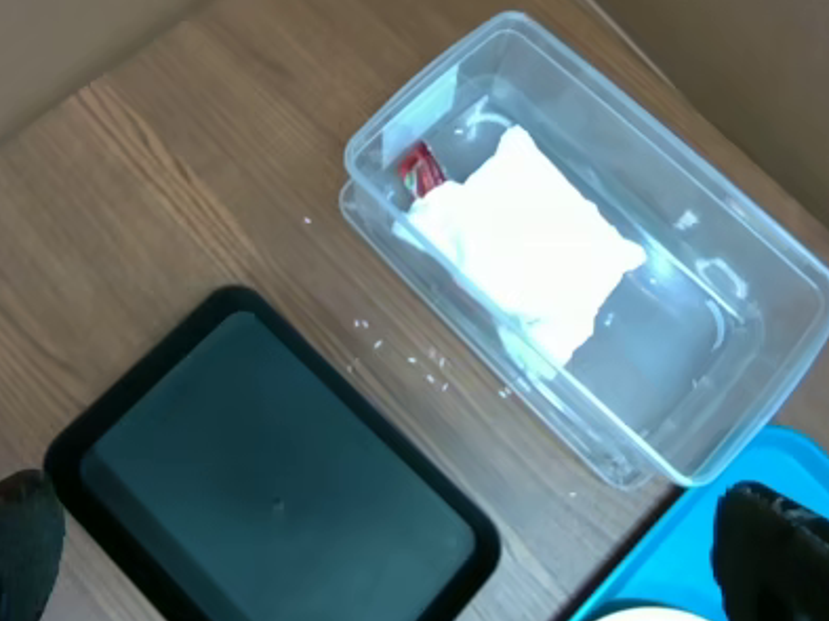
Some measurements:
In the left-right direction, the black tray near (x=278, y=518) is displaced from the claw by 3.1 inches to the left.
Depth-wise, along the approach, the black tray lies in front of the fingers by 11.1 inches.
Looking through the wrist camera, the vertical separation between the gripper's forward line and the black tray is 11.7 inches down.
